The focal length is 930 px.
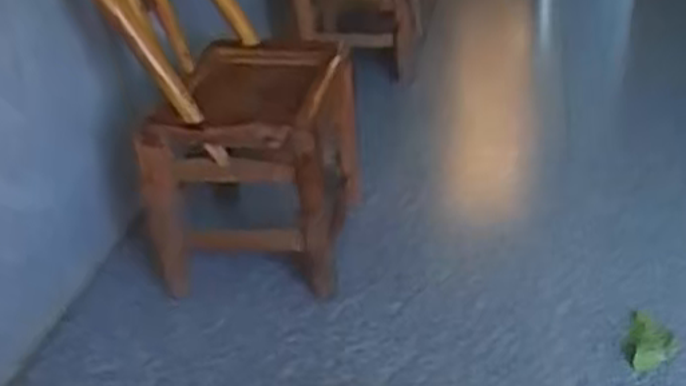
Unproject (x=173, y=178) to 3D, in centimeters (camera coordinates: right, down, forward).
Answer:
(-24.1, -2.0, 136.8)

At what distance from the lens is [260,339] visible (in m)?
1.37

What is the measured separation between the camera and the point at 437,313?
1411mm

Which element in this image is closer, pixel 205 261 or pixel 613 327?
pixel 613 327

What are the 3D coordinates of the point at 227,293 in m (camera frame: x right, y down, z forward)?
(-0.176, 0.157, 1.467)

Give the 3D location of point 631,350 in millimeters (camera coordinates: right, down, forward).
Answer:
(421, 230, 1320)

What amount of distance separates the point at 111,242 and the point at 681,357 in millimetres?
874

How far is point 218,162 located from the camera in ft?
4.38

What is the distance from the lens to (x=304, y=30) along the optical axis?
200.1cm

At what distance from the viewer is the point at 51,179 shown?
4.437 ft

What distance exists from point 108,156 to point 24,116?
0.539 ft

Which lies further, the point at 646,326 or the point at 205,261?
the point at 205,261

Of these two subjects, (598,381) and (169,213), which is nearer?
(598,381)

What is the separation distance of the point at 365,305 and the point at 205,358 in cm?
25.6

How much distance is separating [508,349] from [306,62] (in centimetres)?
52.6

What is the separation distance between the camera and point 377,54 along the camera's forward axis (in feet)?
7.14

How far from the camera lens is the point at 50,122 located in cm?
132.6

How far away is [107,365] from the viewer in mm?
1330

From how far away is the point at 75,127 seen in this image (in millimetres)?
1358

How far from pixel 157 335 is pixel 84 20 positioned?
0.45 metres

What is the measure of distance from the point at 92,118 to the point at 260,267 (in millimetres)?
340
